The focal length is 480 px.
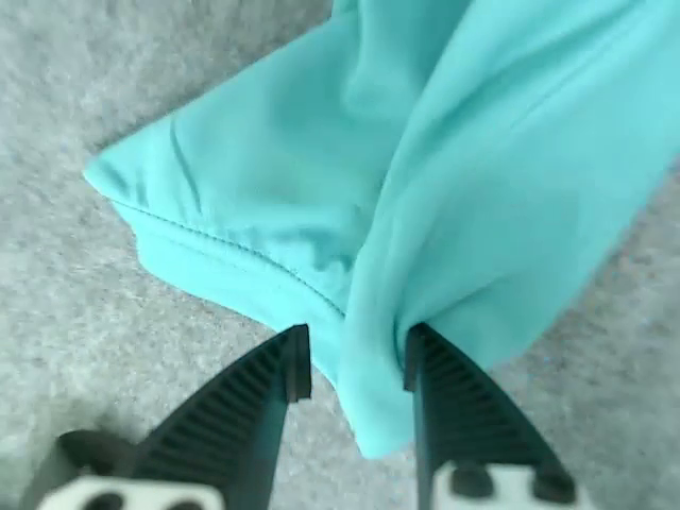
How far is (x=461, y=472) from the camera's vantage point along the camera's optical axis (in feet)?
0.25

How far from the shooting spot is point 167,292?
0.20 metres

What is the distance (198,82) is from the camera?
17.7 cm

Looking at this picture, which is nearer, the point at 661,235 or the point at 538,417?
the point at 661,235

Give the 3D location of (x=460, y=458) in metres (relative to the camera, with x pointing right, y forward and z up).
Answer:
(0.021, 0.083, -0.035)

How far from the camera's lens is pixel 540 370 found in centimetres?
19.0

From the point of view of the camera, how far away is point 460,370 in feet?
0.36

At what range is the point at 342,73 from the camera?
158 millimetres

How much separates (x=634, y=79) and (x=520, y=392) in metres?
0.12

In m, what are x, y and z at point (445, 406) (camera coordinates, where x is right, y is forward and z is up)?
(0.022, 0.098, -0.031)

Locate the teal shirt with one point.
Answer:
[446, 159]

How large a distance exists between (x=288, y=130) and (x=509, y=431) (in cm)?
11.6

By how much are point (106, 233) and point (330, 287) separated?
0.327 ft

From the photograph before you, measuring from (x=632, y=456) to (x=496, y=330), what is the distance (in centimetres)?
9.1

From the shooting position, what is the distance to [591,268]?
0.17 metres

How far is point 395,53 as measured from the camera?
5.90 inches

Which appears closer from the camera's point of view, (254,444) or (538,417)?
(254,444)

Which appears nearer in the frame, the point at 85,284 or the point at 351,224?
the point at 351,224
